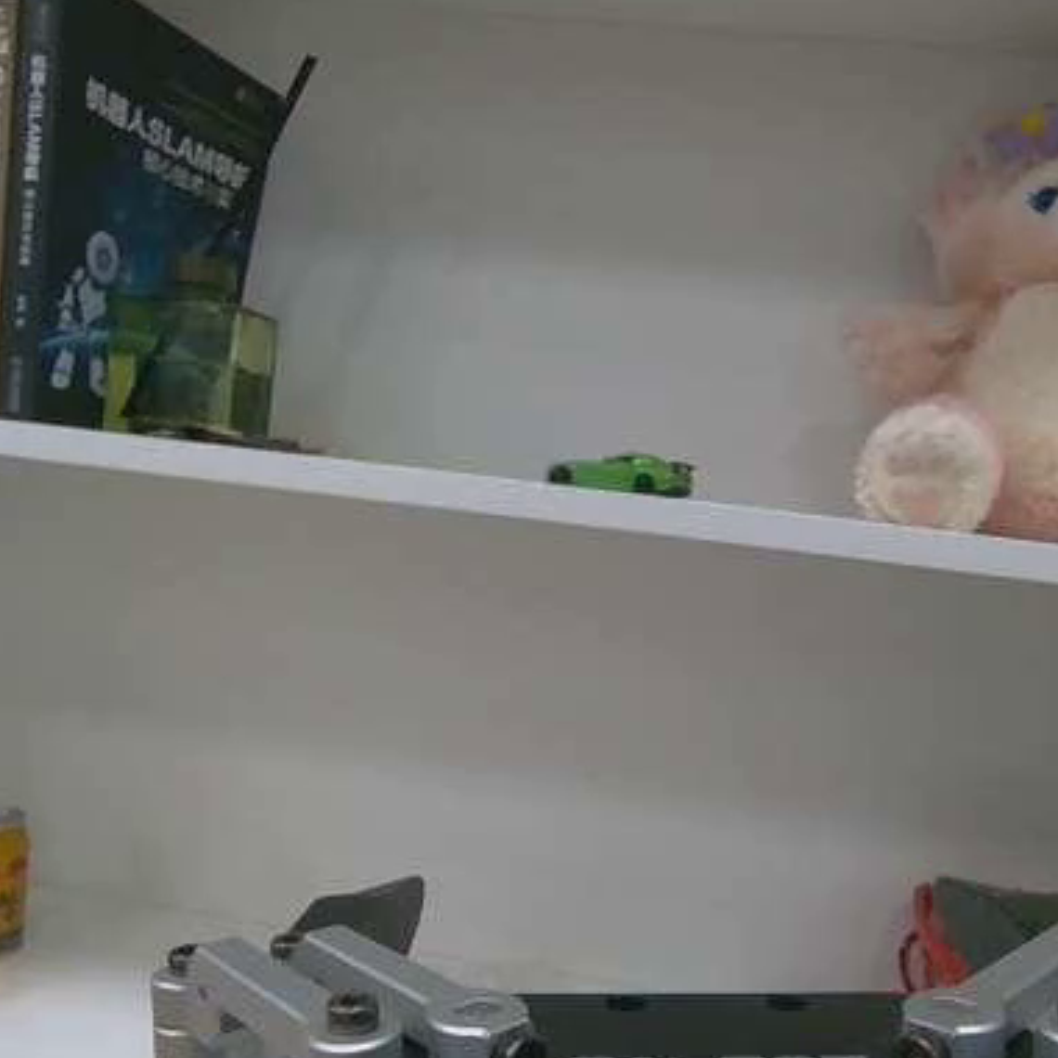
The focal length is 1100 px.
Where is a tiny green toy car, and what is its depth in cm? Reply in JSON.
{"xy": [630, 471], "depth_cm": 59.2}
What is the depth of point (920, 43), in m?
0.708
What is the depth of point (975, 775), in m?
0.754
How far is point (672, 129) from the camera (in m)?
0.740
